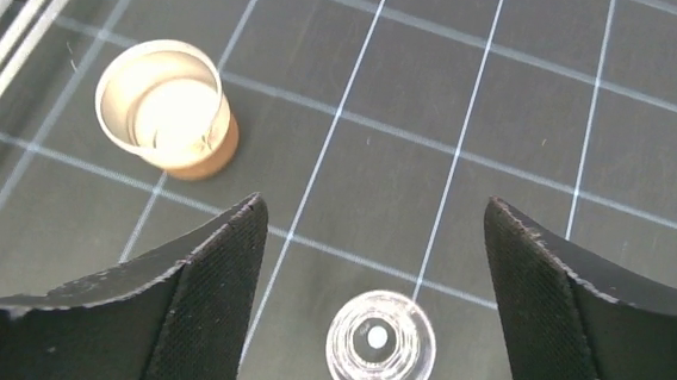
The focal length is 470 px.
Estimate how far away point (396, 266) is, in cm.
35.5
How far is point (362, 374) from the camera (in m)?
0.320
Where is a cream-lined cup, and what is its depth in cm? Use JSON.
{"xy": [162, 108], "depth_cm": 35.1}
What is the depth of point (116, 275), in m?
0.085
